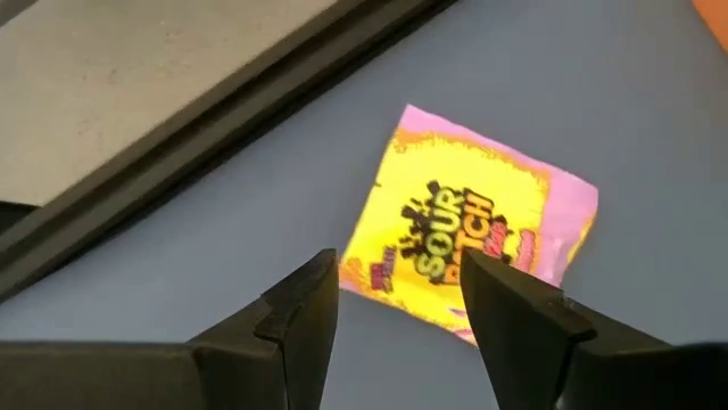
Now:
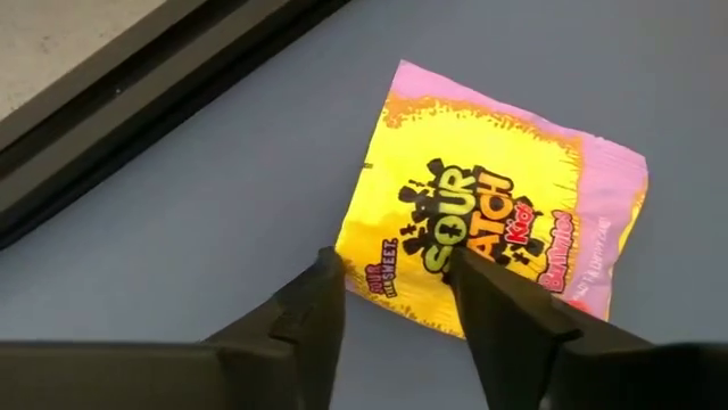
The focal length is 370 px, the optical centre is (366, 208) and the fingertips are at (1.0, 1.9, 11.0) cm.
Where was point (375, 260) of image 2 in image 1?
[378, 261]
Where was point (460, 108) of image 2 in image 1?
[453, 141]
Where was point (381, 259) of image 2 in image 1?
[382, 261]
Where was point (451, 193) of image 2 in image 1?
[443, 211]
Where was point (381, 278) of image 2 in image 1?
[382, 278]
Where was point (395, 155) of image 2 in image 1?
[400, 176]
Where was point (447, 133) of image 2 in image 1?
[444, 160]
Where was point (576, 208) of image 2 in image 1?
[539, 229]
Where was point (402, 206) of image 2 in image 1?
[402, 221]
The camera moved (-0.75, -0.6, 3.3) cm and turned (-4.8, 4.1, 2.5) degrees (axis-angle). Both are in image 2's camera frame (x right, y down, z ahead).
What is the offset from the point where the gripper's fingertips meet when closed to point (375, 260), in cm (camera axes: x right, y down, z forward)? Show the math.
In image 1: (378, 261)
Lens distortion: small
Corrected for the turn = (378, 261) rotated by (4.8, -4.1, -2.5) degrees = (353, 230)
Parallax in y = 230 − 260 = -30 px
Pixels from centre = 230 − 208 = 22 px
Depth = (focal length × move down − pixels from centre × move ahead) ÷ parallax = (370 × (-0.6) − 22 × 3.3) ÷ (-30) = (-222 − 72.6) ÷ (-30) = -294.6 ÷ (-30) = 9.8 cm
Right of the camera = (x − centre x) × depth ÷ focal length = (375 − 366) × 9.8 ÷ 370 = 0.2 cm
Down from the camera = (y − centre y) × depth ÷ focal length = (260 − 208) × 9.8 ÷ 370 = 1.4 cm
From the fingertips = (right, down, depth) − fingertips = (0.2, 1.4, 9.8) − (1.0, 1.9, 11.0) = (-0.8, -0.5, -1.2) cm
Between the fingers? yes
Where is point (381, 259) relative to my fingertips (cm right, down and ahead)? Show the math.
In image 1: (382, 261)
Lens distortion: small
Corrected for the turn = (382, 261) rotated by (4.8, -4.1, -2.5) degrees = (357, 229)
Parallax in y = 229 − 259 = -30 px
Pixels from centre = 229 − 208 = 21 px
Depth = (focal length × move down − pixels from centre × move ahead) ÷ parallax = (370 × (-0.6) − 21 × 3.3) ÷ (-30) = (-222 − 69.3) ÷ (-30) = -291.3 ÷ (-30) = 9.7 cm
Right of the camera = (x − centre x) × depth ÷ focal length = (381 − 366) × 9.7 ÷ 370 = 0.4 cm
Down from the camera = (y − centre y) × depth ÷ focal length = (259 − 208) × 9.7 ÷ 370 = 1.3 cm
From the fingertips = (right, down, depth) − fingertips = (0.4, 1.3, 9.7) − (1.0, 1.9, 11.0) = (-0.6, -0.6, -1.3) cm
Between the fingers? yes
